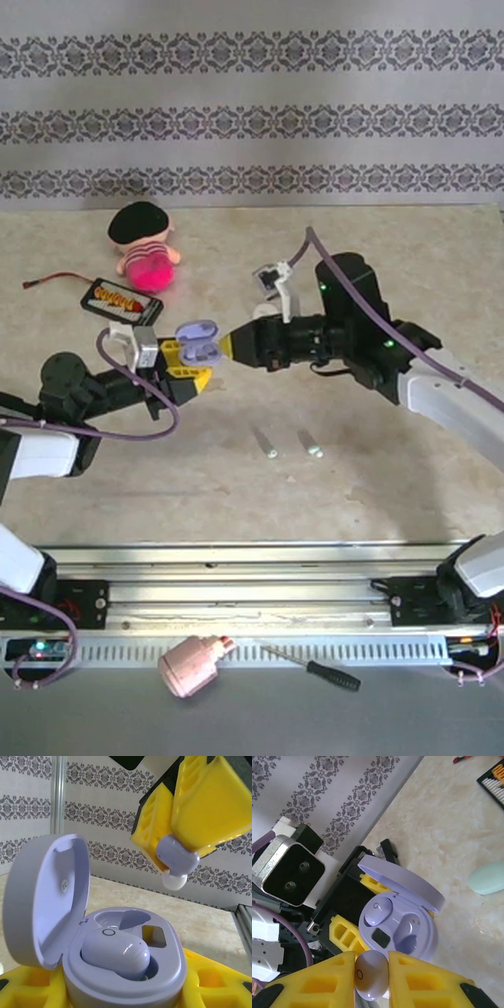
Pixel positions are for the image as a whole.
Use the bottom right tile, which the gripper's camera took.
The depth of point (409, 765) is six hundred sixty-three millimetres.
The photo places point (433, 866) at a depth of four hundred twenty millimetres.
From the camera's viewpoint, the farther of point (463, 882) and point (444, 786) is point (444, 786).
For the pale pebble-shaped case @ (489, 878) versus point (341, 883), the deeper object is the pale pebble-shaped case @ (489, 878).
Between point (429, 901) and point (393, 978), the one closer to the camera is point (393, 978).
